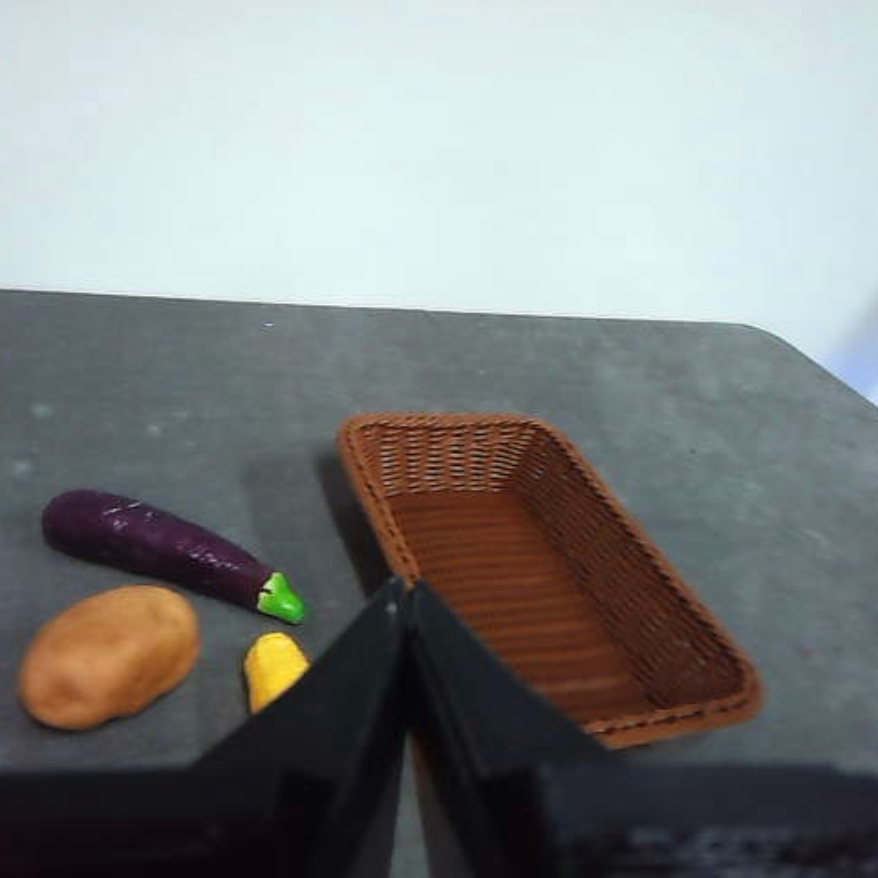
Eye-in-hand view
Move the jaws to point at the yellow corn cob: how far each way?
a. 0.070 m to the right, 0.197 m up b. 0.070 m to the left, 0.197 m up c. 0.070 m to the left, 0.197 m down d. 0.070 m to the right, 0.197 m down
Answer: c
Is the eggplant right of the gripper or left of it?
a. left b. right
Answer: a
What is the two-direction offset between the gripper axis and the potato?
a. 0.136 m to the left, 0.163 m up b. 0.136 m to the right, 0.163 m up c. 0.136 m to the right, 0.163 m down d. 0.136 m to the left, 0.163 m down
Answer: d
